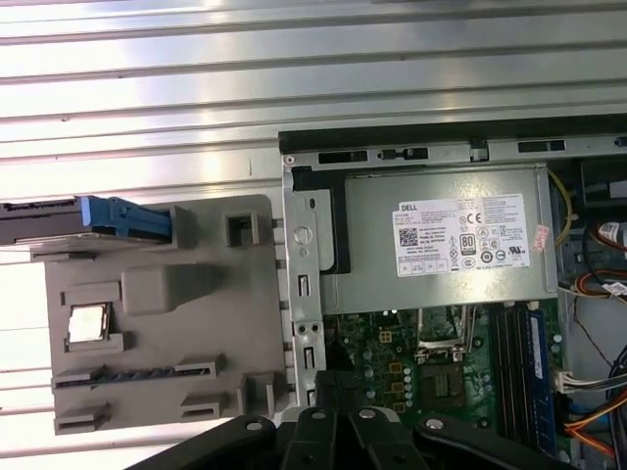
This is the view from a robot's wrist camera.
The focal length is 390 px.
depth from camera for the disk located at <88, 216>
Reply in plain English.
The disk located at <88, 216> lies at roughly 209 millimetres from the camera.
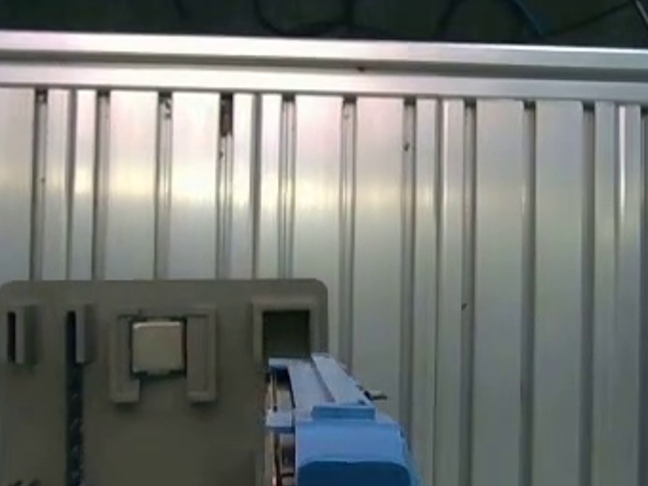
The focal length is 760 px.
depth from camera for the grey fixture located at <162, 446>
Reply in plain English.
The grey fixture located at <162, 446> lies at roughly 466 millimetres from the camera.
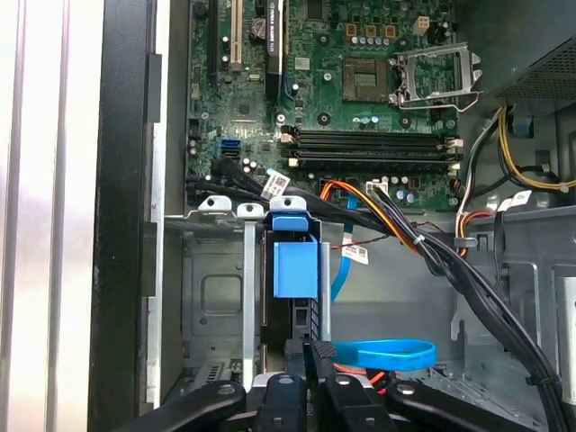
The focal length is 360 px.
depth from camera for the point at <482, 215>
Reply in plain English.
The point at <482, 215> lies at roughly 294 millimetres from the camera.
